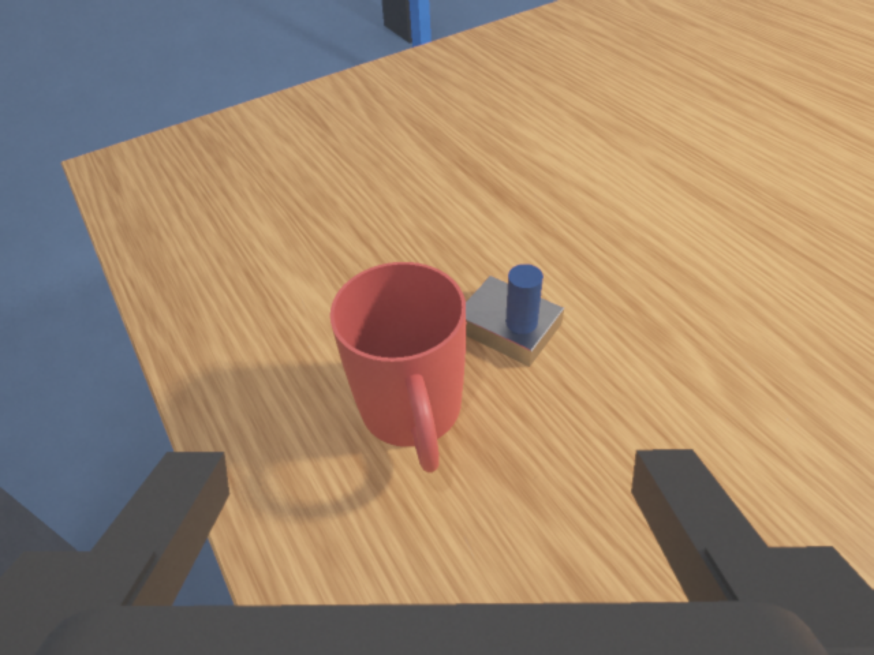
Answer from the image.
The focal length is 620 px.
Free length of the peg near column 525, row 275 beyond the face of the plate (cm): 4 centimetres
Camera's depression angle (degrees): 49 degrees
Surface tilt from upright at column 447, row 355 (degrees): 1 degree
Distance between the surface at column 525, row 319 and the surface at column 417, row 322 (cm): 7 centimetres
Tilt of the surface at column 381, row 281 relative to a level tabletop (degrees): 89 degrees
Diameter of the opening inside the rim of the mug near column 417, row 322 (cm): 7 centimetres
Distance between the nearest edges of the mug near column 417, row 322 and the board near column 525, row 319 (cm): 3 centimetres
